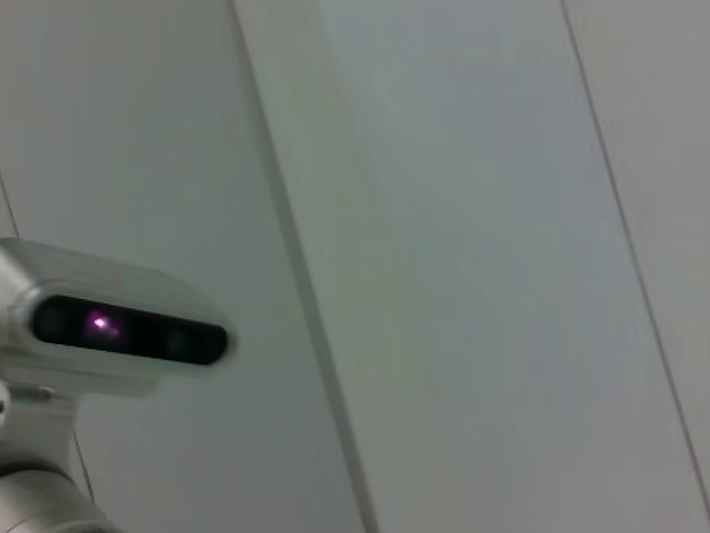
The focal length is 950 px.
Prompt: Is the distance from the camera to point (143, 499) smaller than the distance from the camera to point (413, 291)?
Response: No

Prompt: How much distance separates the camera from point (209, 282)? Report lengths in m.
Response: 1.36 meters

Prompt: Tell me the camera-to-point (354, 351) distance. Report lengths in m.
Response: 1.24 meters

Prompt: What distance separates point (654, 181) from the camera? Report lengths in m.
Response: 0.57 meters

